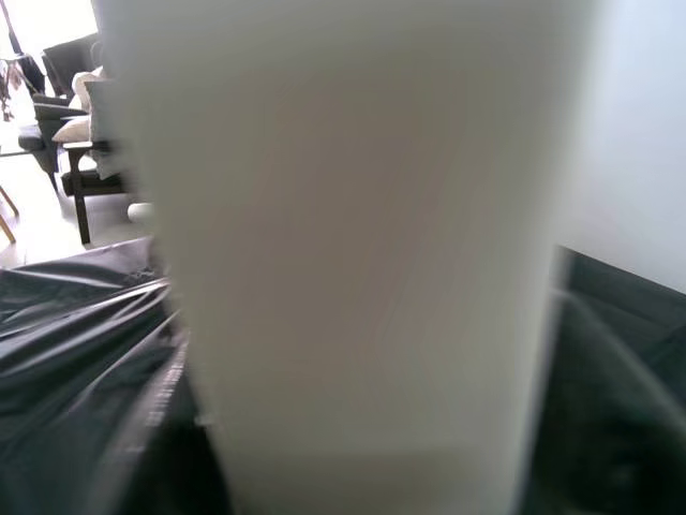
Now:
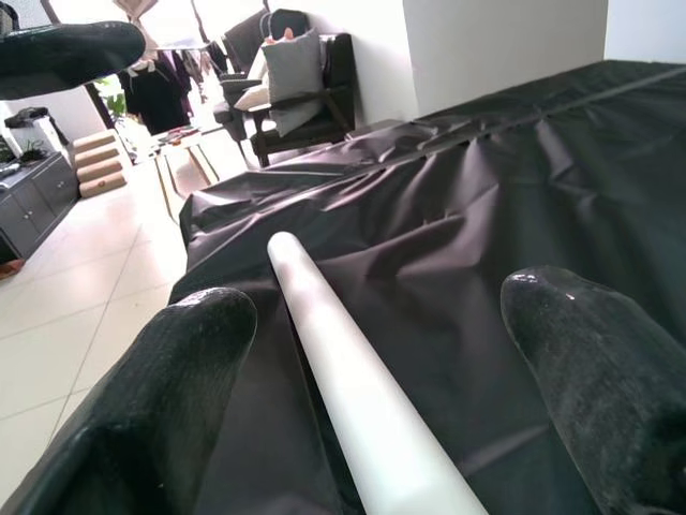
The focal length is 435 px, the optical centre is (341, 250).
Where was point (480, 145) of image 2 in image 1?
hidden
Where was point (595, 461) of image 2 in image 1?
on the gripper
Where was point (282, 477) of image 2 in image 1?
out of view
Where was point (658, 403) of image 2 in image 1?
on the gripper
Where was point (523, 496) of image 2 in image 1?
out of view
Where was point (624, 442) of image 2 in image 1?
on the gripper
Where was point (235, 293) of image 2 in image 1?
on the gripper
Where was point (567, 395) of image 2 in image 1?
on the gripper
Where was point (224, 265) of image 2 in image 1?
out of view
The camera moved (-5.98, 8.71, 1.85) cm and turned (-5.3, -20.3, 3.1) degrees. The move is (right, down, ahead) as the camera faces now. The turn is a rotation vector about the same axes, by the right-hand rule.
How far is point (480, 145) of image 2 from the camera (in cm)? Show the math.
Same point in image 1: hidden, so can't triangulate
Depth ≈ 49.0 cm
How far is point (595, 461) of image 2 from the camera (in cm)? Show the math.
Same point in image 1: it moves with the camera, so can't triangulate
Depth ≈ 7.0 cm
